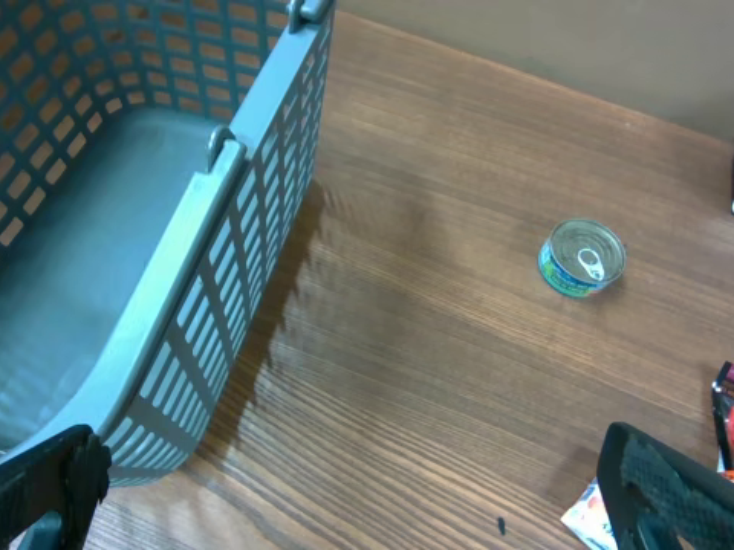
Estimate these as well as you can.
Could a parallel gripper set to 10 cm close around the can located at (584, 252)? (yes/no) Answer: Yes.
